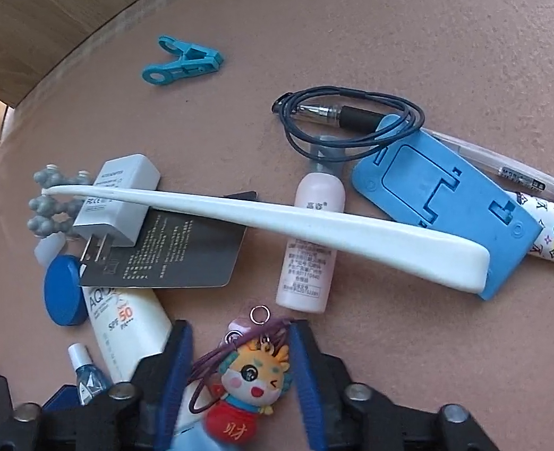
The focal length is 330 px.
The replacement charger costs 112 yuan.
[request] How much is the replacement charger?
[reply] 112 yuan
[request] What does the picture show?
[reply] A robot gripper hovers over a brownish surface scattered with small everyday items, including a long white tapered object, a pink bottle, a blue clip and a cartoon figure keychain.
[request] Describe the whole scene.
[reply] Many small items lie on a brownish surface, with a long white object stretched across the middle over a white plug adapter, a dark card, a pink bottle and a blue plastic stand. A teal clip sits near the top, and a pen and a coiled dark cord are at the upper right. Dark gripper fingers reach in from the bottom, near a colorful cartoon keychain.
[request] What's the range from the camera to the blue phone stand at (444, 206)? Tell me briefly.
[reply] Depth: 11.2 cm.
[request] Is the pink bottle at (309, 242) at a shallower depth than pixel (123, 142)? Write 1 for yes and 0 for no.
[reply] 1
